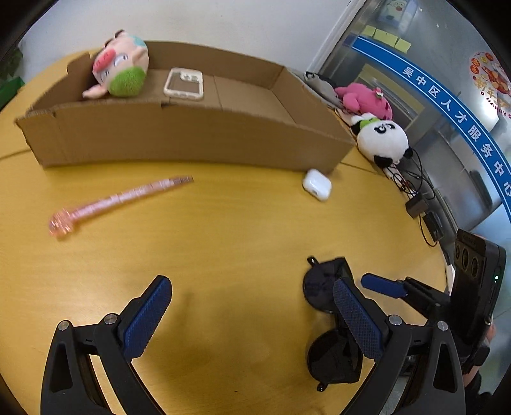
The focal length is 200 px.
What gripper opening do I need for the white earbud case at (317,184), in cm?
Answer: About 4.7 cm.
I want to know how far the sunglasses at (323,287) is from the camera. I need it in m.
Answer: The camera is 0.188 m from the sunglasses at (323,287).
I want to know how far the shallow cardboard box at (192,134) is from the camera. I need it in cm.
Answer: The camera is 18.8 cm from the shallow cardboard box at (192,134).
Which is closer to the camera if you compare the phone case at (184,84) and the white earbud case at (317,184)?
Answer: The white earbud case is closer.
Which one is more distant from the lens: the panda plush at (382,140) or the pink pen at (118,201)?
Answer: Farther: the panda plush
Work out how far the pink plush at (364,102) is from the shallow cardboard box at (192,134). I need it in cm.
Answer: approx 69.5 cm
